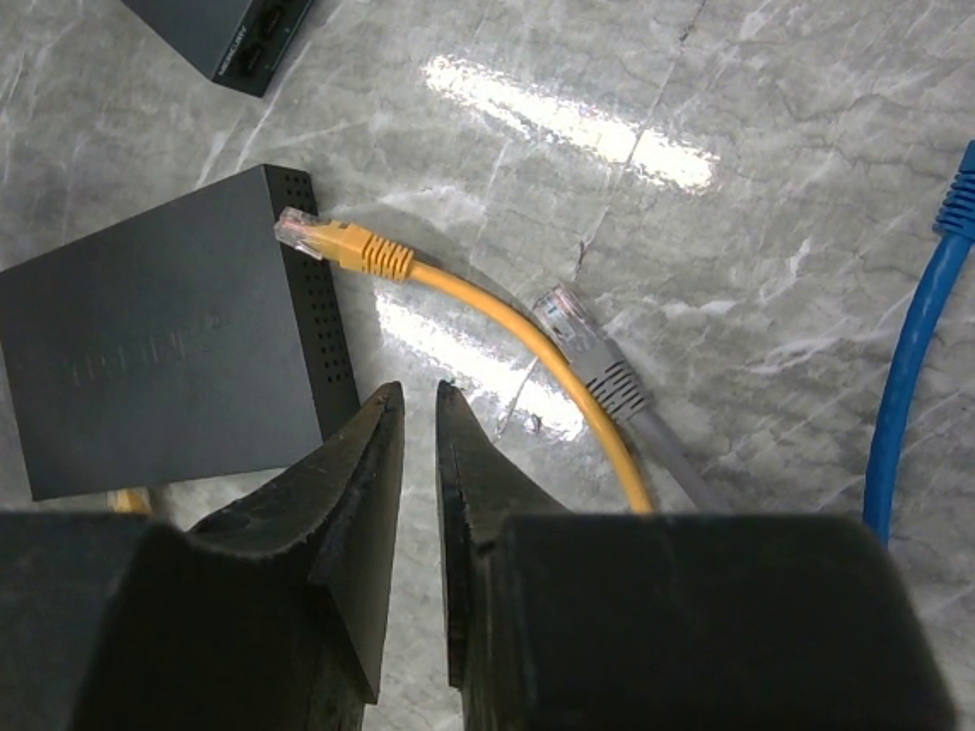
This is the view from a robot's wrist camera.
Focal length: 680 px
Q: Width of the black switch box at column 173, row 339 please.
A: ~9.6 centimeters
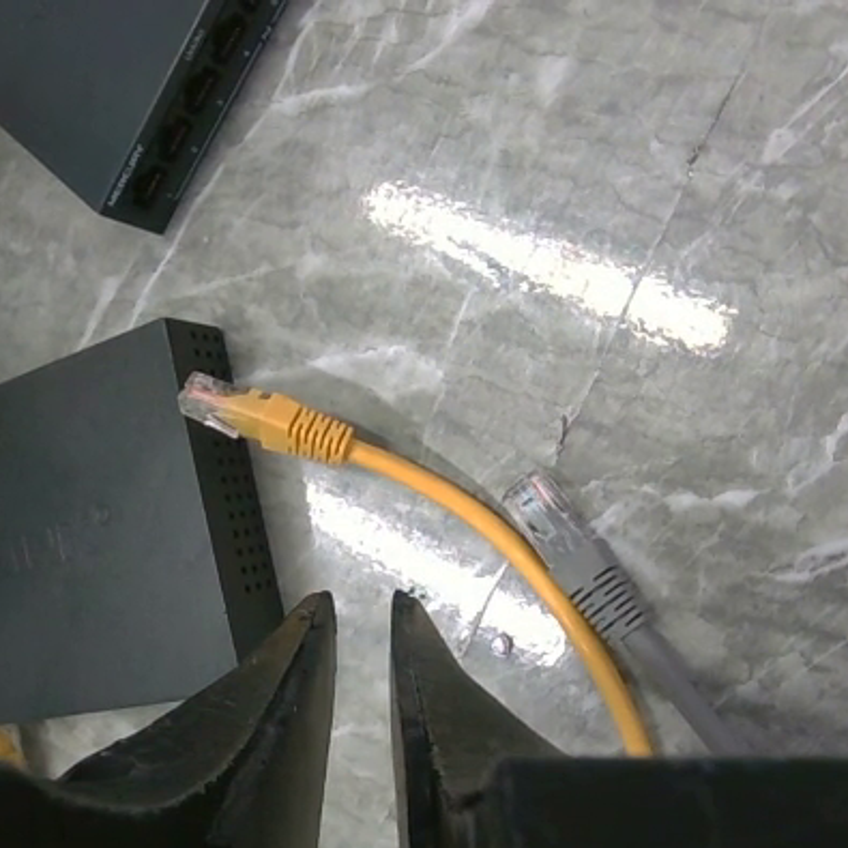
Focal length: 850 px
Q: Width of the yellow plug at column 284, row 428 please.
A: ~1.3 centimeters
